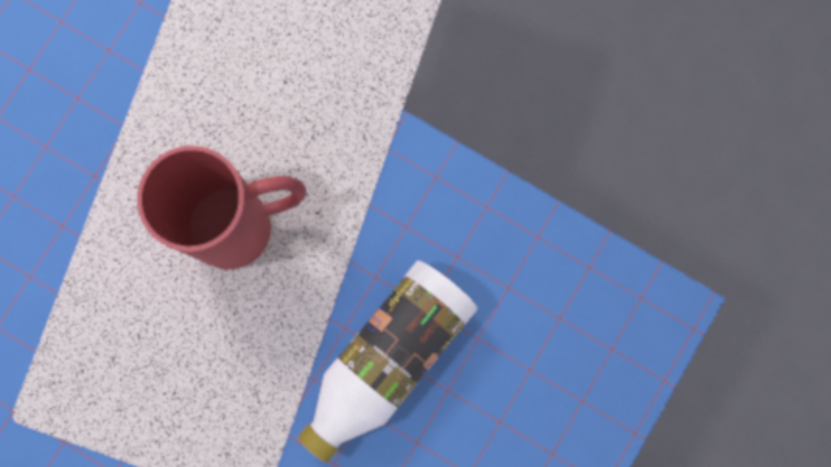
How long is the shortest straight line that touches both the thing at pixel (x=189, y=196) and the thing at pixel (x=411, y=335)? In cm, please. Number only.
9.5

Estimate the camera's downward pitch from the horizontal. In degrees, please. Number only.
80

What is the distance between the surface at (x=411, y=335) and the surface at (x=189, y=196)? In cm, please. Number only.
20.0

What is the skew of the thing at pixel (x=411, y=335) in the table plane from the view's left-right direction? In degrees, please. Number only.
51

